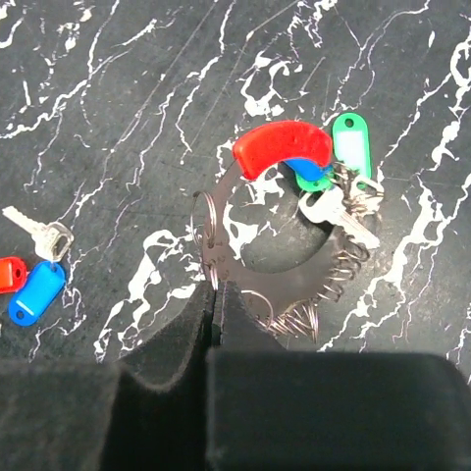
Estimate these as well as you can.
Q: Is this statement false or true: the bare silver key near (338, 218) is not to the right of the loose keys near (43, 235)?
A: false
Q: Which horizontal direction in the image must a gripper holding the green tag near (350, 147) go to deliver it to the loose keys near (43, 235), left or right?
A: left
Q: From the camera's view, the green tag near (350, 147) is on which side of the blue tag near (35, 292): left or right?
A: right
Q: Camera's view: is rightward or leftward the way to push the bare silver key near (338, 218) so it ends up touching the blue tag near (35, 292)?
A: leftward
Q: Suppose the loose keys near (43, 235) and the red cap near (282, 147) were shifted, keeping their distances from the camera, so it looked straight through both. Which would be in front, the red cap near (282, 147) or the loose keys near (43, 235)?
A: the red cap
Q: Sorting the bare silver key near (338, 218) and the red cap near (282, 147) by pixel row counted from the top, largest first, which ends up first in the list: the bare silver key near (338, 218) or the red cap near (282, 147)?
A: the bare silver key
